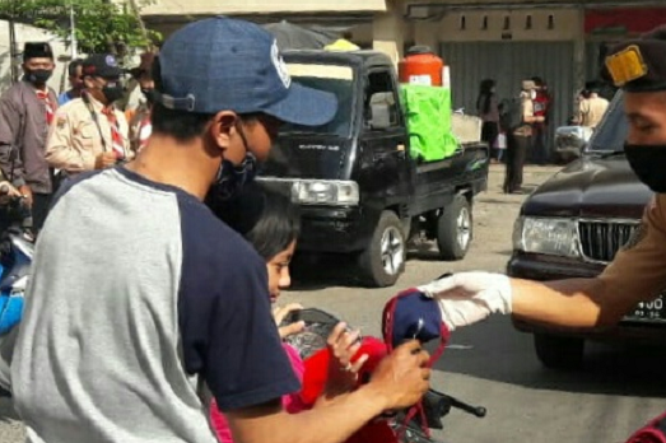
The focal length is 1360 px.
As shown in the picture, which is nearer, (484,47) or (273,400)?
(273,400)

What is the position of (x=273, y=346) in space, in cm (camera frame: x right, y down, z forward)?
(-10, 22, 238)

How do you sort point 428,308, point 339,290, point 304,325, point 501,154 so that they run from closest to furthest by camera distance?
point 428,308 → point 304,325 → point 339,290 → point 501,154

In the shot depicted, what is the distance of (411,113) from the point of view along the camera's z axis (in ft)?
43.5

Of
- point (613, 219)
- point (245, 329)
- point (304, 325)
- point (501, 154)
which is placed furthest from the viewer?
point (501, 154)

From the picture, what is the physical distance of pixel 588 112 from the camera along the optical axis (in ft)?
71.1

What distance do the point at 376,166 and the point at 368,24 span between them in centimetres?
1905

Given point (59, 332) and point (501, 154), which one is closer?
point (59, 332)

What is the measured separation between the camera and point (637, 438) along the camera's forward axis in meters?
2.60

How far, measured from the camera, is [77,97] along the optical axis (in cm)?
1161

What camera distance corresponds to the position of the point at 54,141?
36.5ft

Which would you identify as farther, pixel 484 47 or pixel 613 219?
pixel 484 47

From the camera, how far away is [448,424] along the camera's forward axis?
7269mm

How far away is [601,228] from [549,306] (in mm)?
4779

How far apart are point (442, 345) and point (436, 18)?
28191 mm

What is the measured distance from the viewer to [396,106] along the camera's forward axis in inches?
492

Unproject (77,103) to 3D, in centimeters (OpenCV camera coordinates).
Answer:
(-207, -95, 1118)

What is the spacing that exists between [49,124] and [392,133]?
2993 millimetres

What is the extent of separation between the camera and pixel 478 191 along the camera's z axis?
48.6 ft

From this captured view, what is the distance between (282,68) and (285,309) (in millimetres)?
1233

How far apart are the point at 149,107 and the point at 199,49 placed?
0.58 ft

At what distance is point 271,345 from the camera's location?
2379 millimetres

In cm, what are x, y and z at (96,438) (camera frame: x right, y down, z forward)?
(-41, 38, 237)
